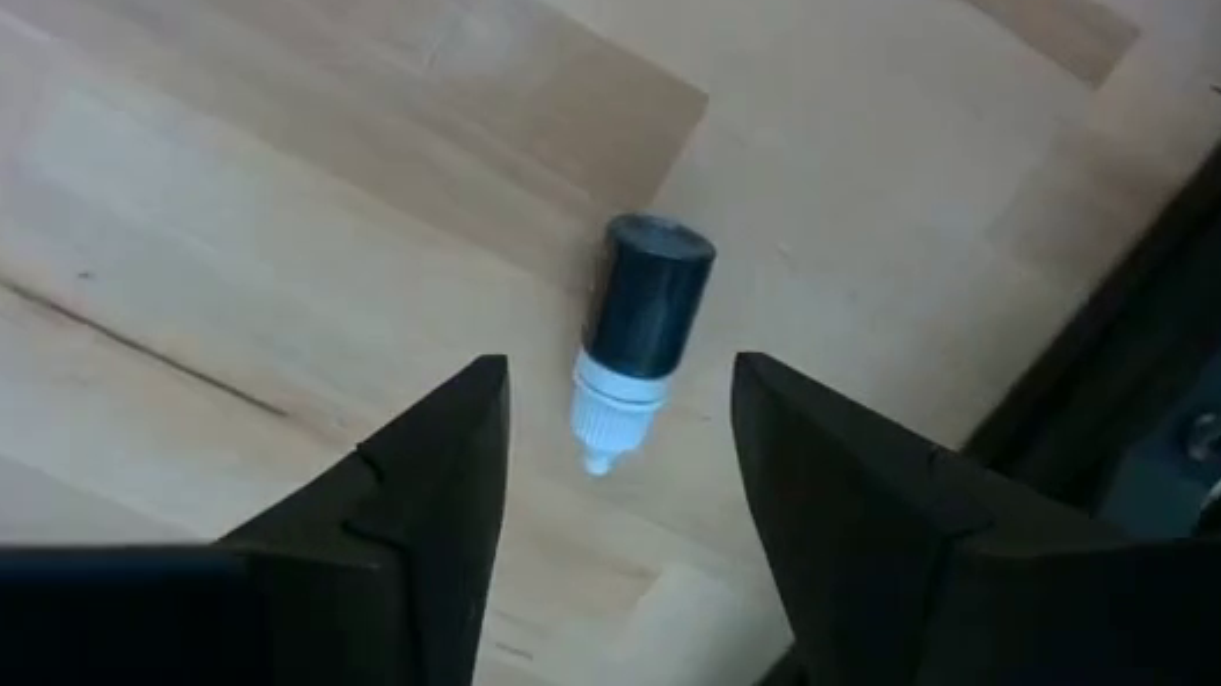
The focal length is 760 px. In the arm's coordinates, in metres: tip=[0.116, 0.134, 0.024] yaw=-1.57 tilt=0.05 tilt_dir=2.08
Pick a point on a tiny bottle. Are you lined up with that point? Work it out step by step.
Tiny bottle: at (633, 337)
Spot straight below the gripper: (634, 332)
Gap right in the image ≈ 0.000 m
Gap up in the image ≈ -0.001 m
Image right, in the arm's axes = (cos(yaw), sin(yaw)) = (cos(-1.57), sin(-1.57)) = (0.001, -1.000)
Image up, in the arm's axes = (-sin(yaw), cos(yaw)) = (1.000, 0.001)
Move = gap right * image right + gap up * image up = 0.000 * (0.001, -1.000) + (-0.001) * (1.000, 0.001) = (-0.001, 0.000) m
Goal = tip + move = (0.116, 0.134) + (-0.001, 0.000) = (0.115, 0.134) m
Length of the move = sqrt((-0.001)^2 + 0.000^2) = 0.001 m
Lined up (within 0.02 m)? 0.001 < 0.02, so yes
